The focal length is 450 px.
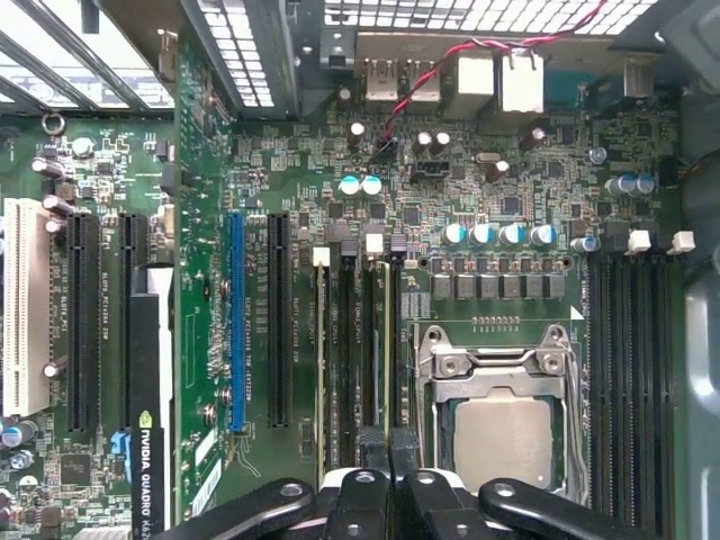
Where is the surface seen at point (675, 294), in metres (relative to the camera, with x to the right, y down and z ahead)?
(0.149, 0.008, 0.207)

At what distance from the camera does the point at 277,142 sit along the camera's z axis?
0.641 feet

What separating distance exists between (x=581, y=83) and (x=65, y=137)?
22.6cm

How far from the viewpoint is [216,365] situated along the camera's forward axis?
0.158m

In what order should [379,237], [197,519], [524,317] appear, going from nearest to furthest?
[197,519], [379,237], [524,317]

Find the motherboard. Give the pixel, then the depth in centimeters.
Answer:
(339,169), 19.7 centimeters

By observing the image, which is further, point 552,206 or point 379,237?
point 552,206

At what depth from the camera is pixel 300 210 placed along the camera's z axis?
0.195 m

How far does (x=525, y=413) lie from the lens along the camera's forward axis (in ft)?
0.634

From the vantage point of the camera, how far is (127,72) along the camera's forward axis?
0.193 m

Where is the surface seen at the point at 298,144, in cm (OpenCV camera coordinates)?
(-2.6, -5.8, 19.6)

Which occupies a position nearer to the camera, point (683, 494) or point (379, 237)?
point (379, 237)

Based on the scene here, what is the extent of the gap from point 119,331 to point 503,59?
0.627 ft

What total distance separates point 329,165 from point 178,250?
9.2 centimetres

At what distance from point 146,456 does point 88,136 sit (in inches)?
5.56

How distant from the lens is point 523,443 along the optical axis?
193 millimetres

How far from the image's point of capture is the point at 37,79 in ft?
0.541

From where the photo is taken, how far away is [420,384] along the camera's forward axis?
7.71 inches
